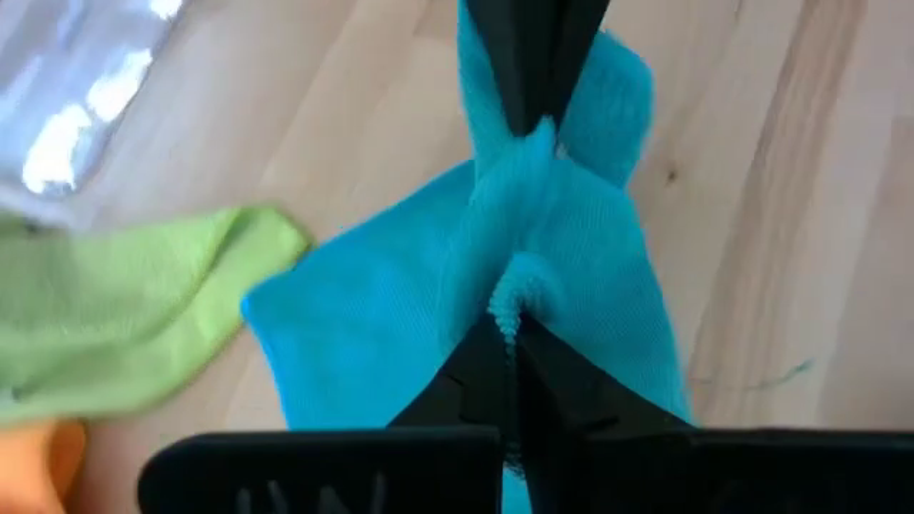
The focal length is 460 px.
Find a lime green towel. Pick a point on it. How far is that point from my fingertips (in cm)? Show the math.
Where the fingertips would meet: at (503, 342), depth ≈ 11.0 cm
Lime green towel: at (122, 316), depth ≈ 24.2 cm
Forward = object depth - fingertip depth = 24.2 - 11.0 = 13.2 cm
Right of the fingertips ≈ -18.9 cm
Down from the fingertips ≈ 1.0 cm
Total distance = sqrt(forward^2 + right^2 + down^2) = sqrt(13.2^2 + (-18.9)^2 + 1.0^2) = 23.1 cm
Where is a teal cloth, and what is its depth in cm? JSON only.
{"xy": [511, 237], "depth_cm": 11.8}
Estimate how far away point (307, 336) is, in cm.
22.0
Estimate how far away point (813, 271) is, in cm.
18.5
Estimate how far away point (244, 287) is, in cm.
23.8
